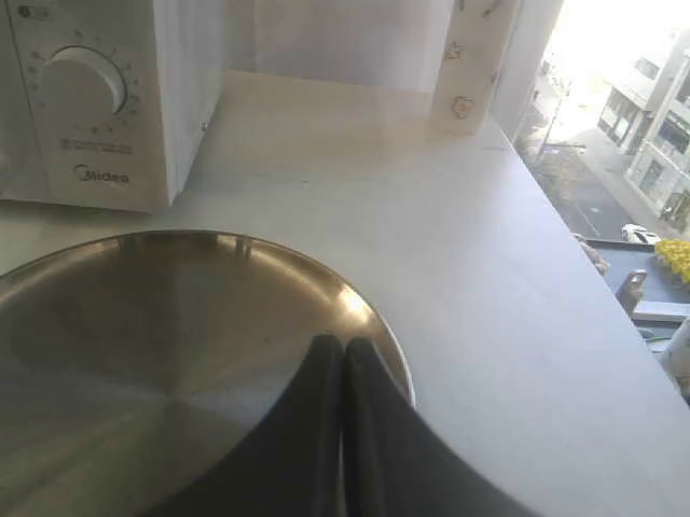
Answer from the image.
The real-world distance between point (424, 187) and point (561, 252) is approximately 13.4 cm.
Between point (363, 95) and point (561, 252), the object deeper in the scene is point (363, 95).
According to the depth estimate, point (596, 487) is 26.0 cm from the camera.
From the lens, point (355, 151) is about 55.2 cm away.
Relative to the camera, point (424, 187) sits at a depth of 49.6 cm.
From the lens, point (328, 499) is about 6.1 cm away.
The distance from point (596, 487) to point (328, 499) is 25.1 cm.
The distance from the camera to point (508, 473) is 26.2 cm.
